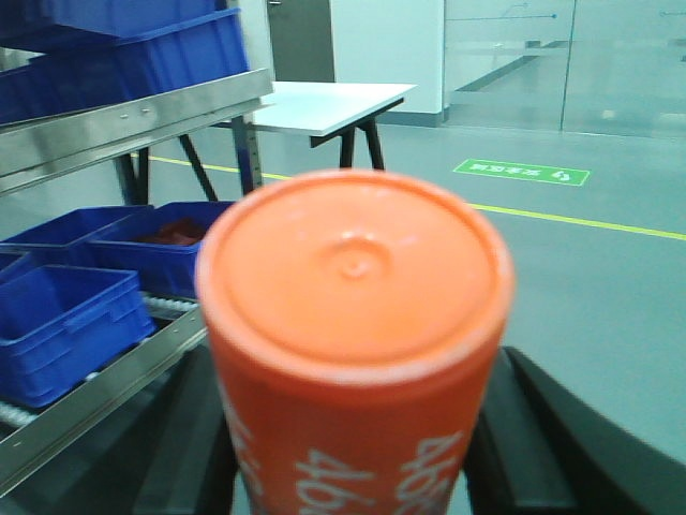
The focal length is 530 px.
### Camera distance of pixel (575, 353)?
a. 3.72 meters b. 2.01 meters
b

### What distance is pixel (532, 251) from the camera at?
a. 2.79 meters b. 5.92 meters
a

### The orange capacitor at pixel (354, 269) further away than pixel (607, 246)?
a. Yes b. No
b

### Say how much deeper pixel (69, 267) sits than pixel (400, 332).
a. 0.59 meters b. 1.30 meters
b

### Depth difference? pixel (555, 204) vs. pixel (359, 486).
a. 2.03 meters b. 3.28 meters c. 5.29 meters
b

